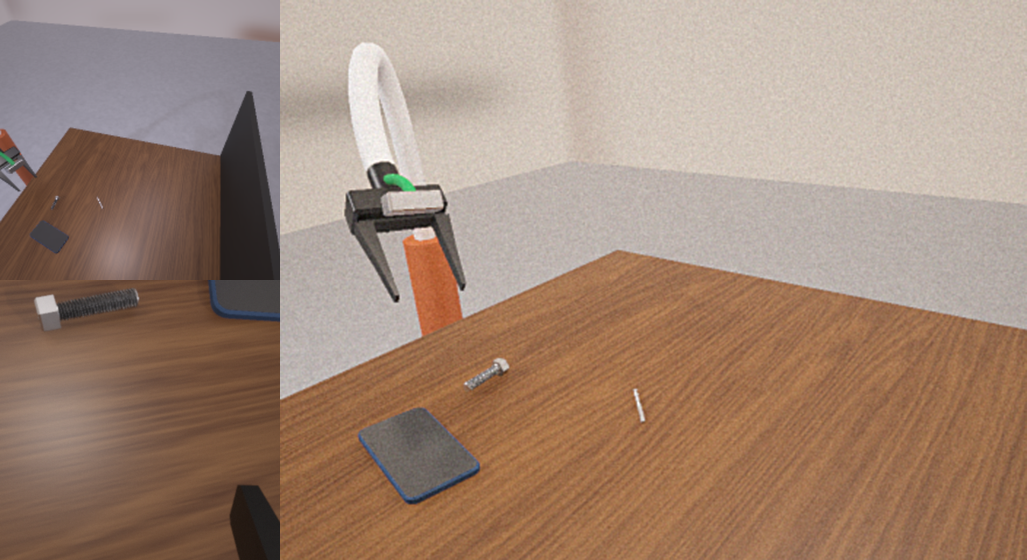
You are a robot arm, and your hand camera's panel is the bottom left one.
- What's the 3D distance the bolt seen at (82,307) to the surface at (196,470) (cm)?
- About 11.4 cm.
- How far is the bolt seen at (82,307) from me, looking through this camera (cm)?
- About 20.0 cm.
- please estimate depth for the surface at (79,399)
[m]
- About 0.197 m.
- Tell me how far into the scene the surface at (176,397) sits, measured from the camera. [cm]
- About 20.6 cm.
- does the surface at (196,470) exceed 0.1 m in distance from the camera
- Yes.
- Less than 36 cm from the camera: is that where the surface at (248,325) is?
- Yes.
